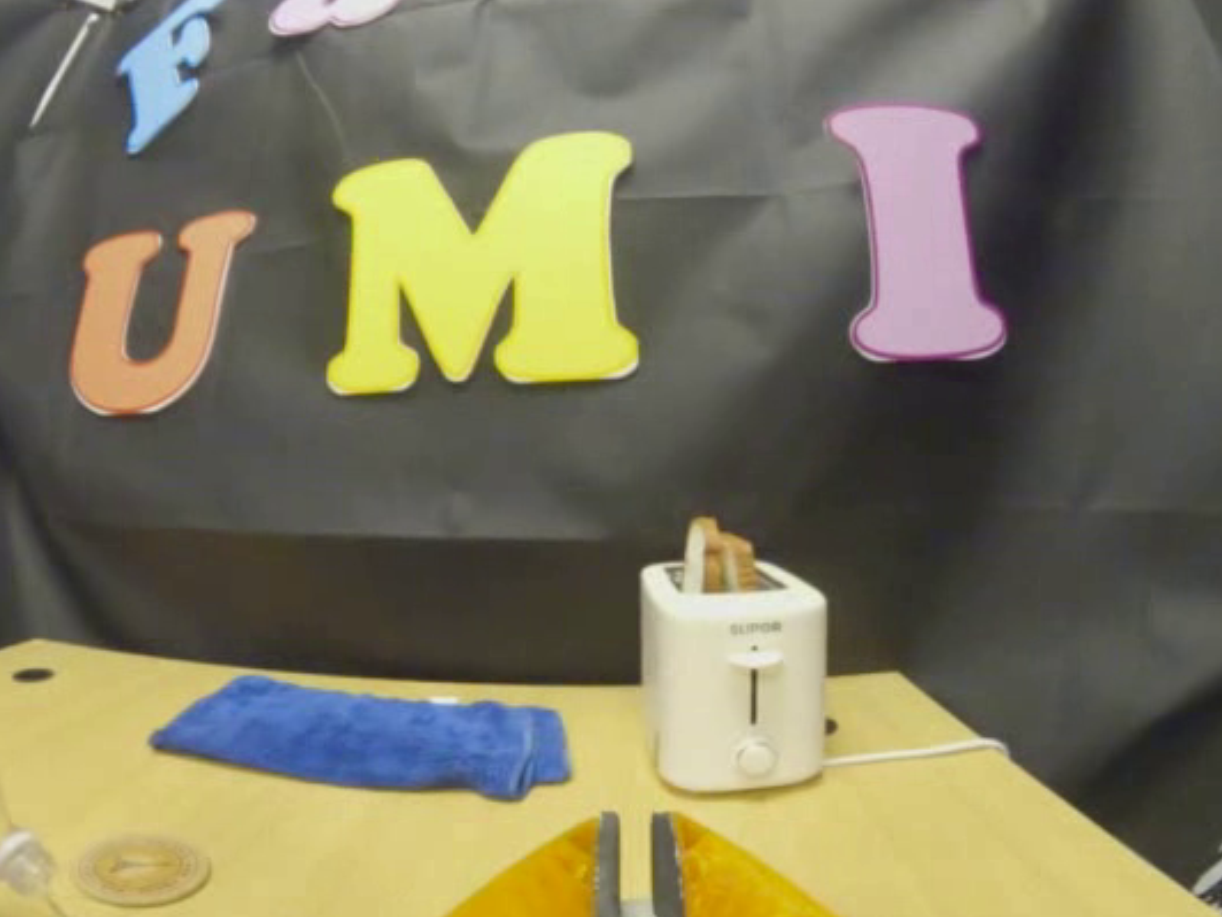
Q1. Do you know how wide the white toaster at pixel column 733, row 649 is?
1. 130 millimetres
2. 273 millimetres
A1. 1. 130 millimetres

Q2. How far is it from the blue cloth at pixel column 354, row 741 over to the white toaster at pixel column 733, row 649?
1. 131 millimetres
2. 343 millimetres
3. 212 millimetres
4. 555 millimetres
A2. 2. 343 millimetres

